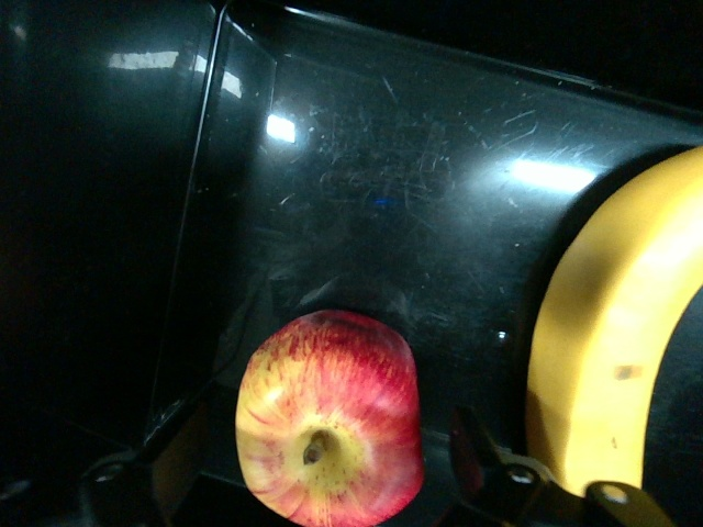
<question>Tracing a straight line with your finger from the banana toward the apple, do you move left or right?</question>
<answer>left</answer>
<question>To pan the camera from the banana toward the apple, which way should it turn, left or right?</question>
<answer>left</answer>
